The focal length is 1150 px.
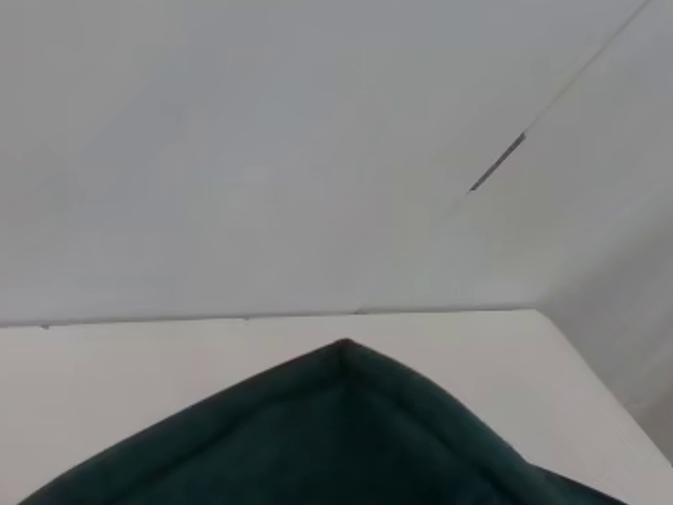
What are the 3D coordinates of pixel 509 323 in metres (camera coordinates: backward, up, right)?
(-0.824, -0.051, 0.126)

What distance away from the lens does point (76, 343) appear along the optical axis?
0.490m

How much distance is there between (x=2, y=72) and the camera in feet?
1.158

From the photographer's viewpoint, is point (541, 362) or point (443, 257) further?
point (541, 362)

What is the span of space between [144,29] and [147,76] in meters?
0.023

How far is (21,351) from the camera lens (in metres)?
0.464

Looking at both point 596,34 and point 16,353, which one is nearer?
point 16,353

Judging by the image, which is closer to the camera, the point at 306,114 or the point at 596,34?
the point at 306,114

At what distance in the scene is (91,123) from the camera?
394 mm

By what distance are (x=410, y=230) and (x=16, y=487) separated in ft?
0.891

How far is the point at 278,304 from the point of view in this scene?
0.598 metres

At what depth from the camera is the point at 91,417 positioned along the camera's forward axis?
1.526 feet

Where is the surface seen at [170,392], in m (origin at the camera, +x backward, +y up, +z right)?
(-0.510, -0.062, -0.072)

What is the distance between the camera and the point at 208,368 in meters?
0.541

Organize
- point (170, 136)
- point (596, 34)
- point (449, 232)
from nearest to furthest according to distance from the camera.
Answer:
1. point (170, 136)
2. point (596, 34)
3. point (449, 232)

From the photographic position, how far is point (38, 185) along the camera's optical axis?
1.329 feet

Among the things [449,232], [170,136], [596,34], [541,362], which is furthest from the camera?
[541,362]

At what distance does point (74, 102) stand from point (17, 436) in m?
0.131

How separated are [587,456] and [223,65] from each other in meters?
0.451

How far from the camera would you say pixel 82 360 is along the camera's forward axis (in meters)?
0.485

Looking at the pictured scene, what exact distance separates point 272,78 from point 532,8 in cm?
13.6

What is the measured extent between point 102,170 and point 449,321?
381mm

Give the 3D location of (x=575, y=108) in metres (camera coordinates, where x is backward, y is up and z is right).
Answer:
(-0.615, 0.078, 0.129)
